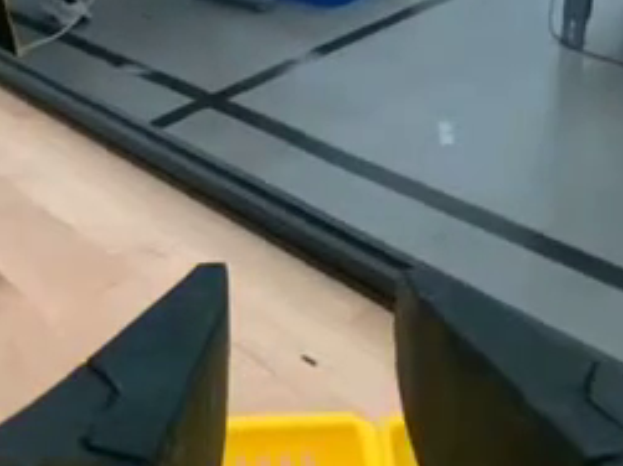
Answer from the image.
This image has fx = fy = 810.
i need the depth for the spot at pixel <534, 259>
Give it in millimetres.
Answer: The camera is separated from the spot at pixel <534, 259> by 1793 mm.
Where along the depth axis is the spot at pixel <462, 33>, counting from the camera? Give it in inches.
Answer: Relative to the camera, the spot at pixel <462, 33> sits at a depth of 111.7 in.
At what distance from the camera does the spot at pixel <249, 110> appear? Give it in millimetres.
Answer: Seen from the camera, the spot at pixel <249, 110> lies at a depth of 2415 mm.
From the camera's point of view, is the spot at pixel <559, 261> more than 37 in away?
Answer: yes
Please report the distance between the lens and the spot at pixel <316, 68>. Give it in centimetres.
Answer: The distance from the camera to the spot at pixel <316, 68> is 263.6 cm.
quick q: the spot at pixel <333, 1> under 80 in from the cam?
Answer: no
